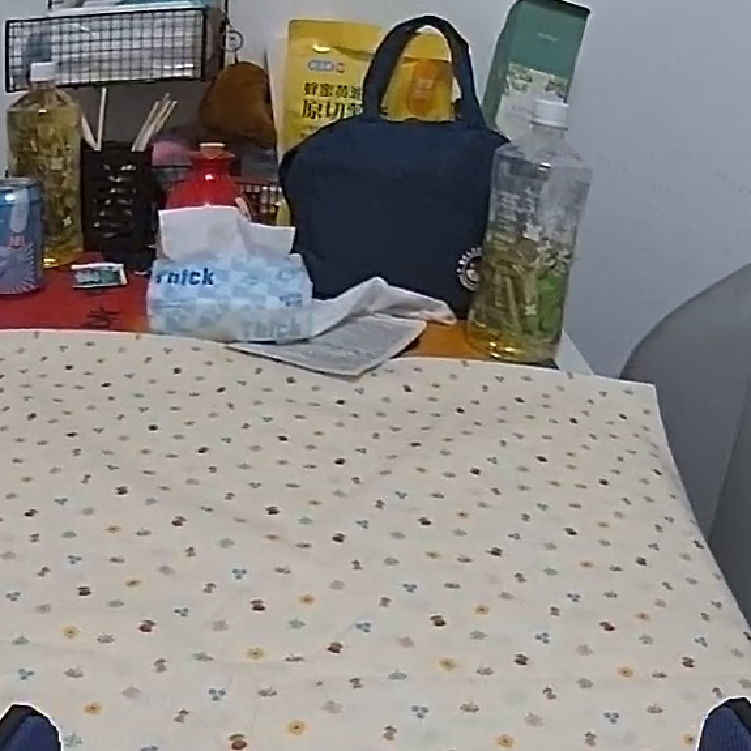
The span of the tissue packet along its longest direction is 5 in.
